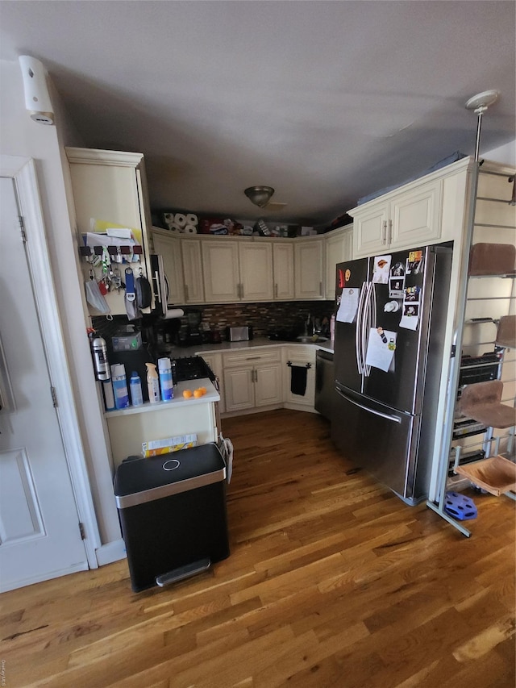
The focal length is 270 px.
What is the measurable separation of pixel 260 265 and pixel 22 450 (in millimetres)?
2800

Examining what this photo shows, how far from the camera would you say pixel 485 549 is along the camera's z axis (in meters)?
1.54

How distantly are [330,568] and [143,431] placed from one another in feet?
4.12

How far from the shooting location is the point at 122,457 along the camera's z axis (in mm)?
1535

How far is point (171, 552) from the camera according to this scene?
4.54ft

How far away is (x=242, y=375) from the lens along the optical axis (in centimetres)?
317

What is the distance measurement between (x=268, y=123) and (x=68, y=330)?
1547mm

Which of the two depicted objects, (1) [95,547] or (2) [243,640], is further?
(1) [95,547]

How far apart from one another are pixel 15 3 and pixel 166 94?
56cm

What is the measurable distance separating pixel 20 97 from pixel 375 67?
58.7 inches

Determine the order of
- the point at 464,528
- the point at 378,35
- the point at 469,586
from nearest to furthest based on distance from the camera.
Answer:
the point at 378,35 → the point at 469,586 → the point at 464,528

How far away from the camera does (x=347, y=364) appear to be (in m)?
2.21

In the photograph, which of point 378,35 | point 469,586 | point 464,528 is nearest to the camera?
point 378,35

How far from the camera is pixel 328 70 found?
3.85 ft

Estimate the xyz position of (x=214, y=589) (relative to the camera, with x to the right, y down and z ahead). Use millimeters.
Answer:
(-218, 1238, 1376)

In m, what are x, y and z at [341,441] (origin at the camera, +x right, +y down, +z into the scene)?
(0.73, 0.85, 2.38)

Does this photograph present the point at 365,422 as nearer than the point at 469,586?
No

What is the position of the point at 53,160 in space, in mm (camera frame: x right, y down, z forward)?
(-883, -794, 1178)

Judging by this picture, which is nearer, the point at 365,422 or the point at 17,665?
the point at 17,665

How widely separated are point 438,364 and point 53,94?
2426mm

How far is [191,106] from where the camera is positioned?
1392 mm

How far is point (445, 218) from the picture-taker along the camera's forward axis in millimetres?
1610

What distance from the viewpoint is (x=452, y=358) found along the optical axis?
1.66 m
